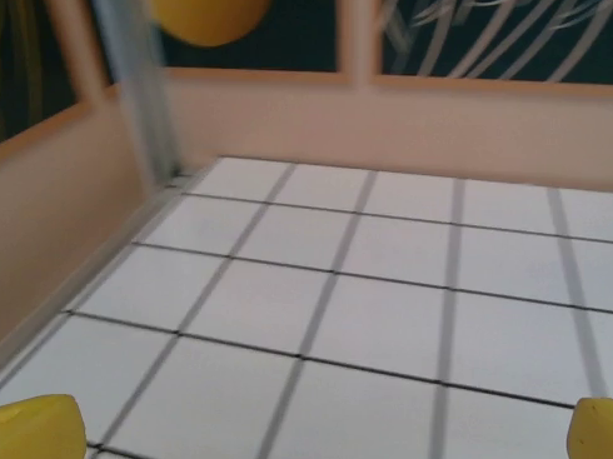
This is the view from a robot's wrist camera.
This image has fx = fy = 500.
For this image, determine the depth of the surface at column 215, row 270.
17.5 inches, roughly.
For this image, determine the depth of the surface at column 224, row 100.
23.7 inches, roughly.
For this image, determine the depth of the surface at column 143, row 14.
22.0 inches, roughly.
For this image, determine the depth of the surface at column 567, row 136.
20.3 inches, roughly.
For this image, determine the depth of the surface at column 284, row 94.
22.7 inches, roughly.
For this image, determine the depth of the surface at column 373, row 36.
20.3 inches, roughly.
